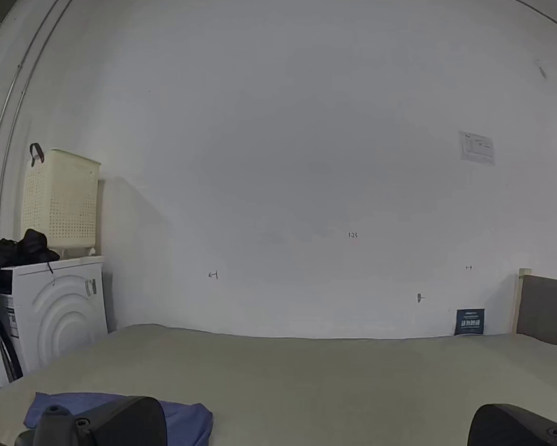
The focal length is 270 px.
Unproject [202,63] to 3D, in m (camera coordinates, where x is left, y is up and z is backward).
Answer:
(0.406, 0.823, -1.233)

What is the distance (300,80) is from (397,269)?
95.1cm

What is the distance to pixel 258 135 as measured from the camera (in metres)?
1.212

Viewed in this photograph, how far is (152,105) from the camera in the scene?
3.907 feet

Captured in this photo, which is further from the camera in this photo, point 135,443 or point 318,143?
point 318,143

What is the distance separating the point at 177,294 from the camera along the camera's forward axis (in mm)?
1165

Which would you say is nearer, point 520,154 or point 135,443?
point 135,443

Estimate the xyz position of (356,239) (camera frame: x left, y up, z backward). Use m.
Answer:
(-0.307, -0.061, -1.039)

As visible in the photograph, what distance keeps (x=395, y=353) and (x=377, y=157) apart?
2.490ft

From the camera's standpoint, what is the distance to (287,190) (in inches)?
45.23

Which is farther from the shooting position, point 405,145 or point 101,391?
point 405,145

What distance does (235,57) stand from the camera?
49.27 inches

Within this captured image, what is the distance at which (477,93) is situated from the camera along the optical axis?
0.989 m

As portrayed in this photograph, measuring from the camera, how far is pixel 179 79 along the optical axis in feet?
3.983

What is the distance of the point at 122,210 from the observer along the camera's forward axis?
115.1 cm

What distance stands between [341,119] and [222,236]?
0.722 m

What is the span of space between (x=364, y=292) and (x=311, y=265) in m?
0.240

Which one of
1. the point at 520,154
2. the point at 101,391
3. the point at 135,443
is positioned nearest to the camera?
the point at 135,443

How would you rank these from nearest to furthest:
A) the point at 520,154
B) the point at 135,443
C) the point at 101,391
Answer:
1. the point at 135,443
2. the point at 101,391
3. the point at 520,154

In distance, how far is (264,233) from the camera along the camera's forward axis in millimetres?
1160

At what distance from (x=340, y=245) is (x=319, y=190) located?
24.3cm

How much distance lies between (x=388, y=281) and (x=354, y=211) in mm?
314

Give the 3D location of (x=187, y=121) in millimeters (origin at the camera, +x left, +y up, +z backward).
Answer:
(433, 490, -1211)
